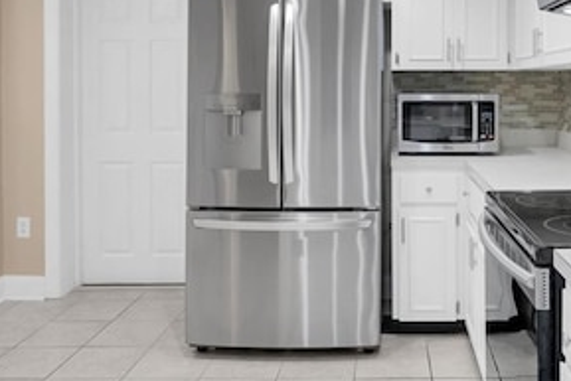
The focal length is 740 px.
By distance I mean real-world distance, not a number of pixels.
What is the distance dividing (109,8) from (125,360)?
2300 mm

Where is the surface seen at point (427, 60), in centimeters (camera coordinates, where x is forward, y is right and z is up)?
(396, 78, 71)

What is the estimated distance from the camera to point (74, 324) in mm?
4282

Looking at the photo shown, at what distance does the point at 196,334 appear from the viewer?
144 inches

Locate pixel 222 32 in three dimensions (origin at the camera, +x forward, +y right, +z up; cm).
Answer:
(350, -28, 74)

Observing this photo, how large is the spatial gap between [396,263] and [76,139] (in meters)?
2.28

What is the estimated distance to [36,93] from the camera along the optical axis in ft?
15.5

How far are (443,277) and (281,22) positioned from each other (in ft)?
4.94

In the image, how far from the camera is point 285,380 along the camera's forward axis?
10.9 ft

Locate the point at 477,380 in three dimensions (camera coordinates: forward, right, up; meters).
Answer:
(3.18, 0.84, -0.83)

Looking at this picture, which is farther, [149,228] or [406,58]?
[149,228]

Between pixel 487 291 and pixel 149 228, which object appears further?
pixel 149 228

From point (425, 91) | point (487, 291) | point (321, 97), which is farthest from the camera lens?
point (425, 91)

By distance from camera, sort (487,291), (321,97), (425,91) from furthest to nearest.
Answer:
(425,91)
(321,97)
(487,291)

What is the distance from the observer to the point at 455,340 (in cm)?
373

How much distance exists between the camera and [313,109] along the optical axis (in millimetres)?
3460

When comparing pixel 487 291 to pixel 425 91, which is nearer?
pixel 487 291

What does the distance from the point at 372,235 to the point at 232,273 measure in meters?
0.69

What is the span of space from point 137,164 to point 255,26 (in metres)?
1.73

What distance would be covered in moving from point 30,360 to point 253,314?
3.57ft

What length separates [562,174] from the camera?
3.00m

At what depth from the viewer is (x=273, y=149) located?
11.5 feet

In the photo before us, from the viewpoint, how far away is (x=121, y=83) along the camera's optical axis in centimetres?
486
